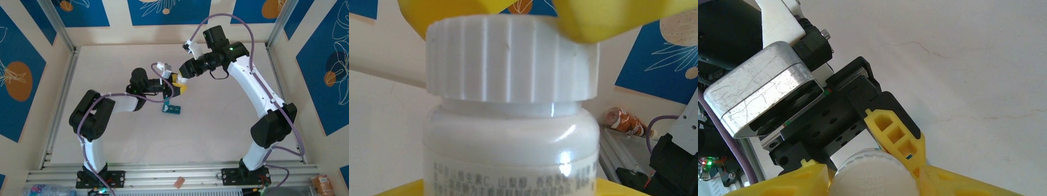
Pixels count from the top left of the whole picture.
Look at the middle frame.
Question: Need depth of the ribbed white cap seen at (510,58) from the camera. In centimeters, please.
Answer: I'd say 5.3 cm.

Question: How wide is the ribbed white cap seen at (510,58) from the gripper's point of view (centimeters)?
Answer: About 1.9 cm across.

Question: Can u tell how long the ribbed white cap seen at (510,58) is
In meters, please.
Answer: I'd put the ribbed white cap seen at (510,58) at 0.046 m.

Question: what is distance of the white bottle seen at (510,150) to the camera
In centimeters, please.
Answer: Looks like 5.3 cm.

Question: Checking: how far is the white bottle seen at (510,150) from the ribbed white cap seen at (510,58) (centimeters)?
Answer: About 2.0 cm apart.

